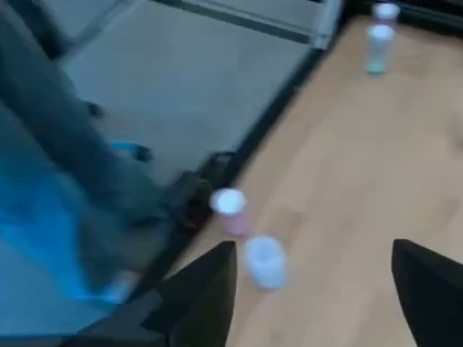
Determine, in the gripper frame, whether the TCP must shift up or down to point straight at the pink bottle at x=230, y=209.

down

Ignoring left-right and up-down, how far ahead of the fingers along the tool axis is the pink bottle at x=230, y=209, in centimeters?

21.8 centimeters

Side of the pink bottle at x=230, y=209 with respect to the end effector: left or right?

left

